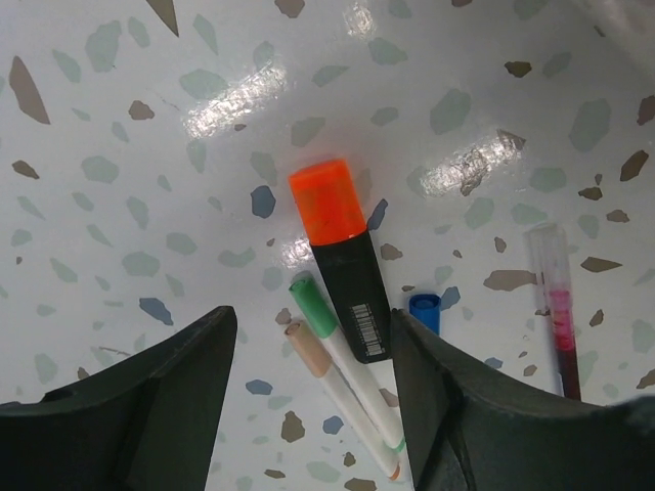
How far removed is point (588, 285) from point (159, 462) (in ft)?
0.651

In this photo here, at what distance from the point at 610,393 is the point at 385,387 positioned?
0.125m

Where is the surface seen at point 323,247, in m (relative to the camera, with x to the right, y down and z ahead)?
(-0.004, -0.001, 0.177)

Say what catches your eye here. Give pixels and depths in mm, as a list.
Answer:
- orange-capped marker [335,260]: 179 mm
- dark red pencil [558,321]: 193 mm
- green-capped pen [332,343]: 208 mm
- beige-capped pen [325,380]: 216 mm
- blue cap [424,310]: 190 mm

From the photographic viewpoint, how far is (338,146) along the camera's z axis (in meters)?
0.175

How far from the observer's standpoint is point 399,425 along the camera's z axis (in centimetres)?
23.9

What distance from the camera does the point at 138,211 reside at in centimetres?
19.3

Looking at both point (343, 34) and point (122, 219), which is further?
point (122, 219)

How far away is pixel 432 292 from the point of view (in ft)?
0.659

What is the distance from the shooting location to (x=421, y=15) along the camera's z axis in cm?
15.2

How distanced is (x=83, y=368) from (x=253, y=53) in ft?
0.679

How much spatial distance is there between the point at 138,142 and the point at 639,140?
0.217 m

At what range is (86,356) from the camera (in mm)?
234

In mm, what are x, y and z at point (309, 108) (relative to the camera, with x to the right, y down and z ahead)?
(-10, -59, 169)

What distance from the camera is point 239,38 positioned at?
0.159 m

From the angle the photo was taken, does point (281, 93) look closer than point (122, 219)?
Yes

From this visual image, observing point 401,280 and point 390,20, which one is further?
point 401,280

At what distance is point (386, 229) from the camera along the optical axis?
18.9 cm
